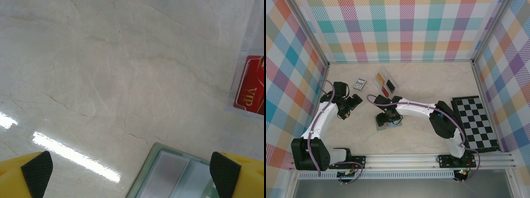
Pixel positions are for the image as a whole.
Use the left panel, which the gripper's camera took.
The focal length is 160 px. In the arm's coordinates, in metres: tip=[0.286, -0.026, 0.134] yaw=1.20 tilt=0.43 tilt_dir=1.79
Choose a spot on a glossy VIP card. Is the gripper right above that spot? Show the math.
Glossy VIP card: at (249, 89)
Going straight down, the gripper lands at: (96, 108)
Offset right in the image ≈ 0.231 m
Offset up in the image ≈ 0.016 m
Image right, in the arm's axes = (cos(yaw), sin(yaw)) = (cos(1.20), sin(1.20)) = (0.362, 0.932)
Image up, in the arm's axes = (-sin(yaw), cos(yaw)) = (-0.932, 0.362)
Move = offset right · image right + offset up · image up = 0.231 · (0.362, 0.932) + 0.016 · (-0.932, 0.362) = (0.069, 0.221) m
Target = tip + move = (0.286, -0.026) + (0.069, 0.221) = (0.355, 0.195) m
Length of the move = √(0.069² + 0.221²) = 0.232 m
Lined up (within 0.02 m)? 0.232 ≥ 0.02, so no
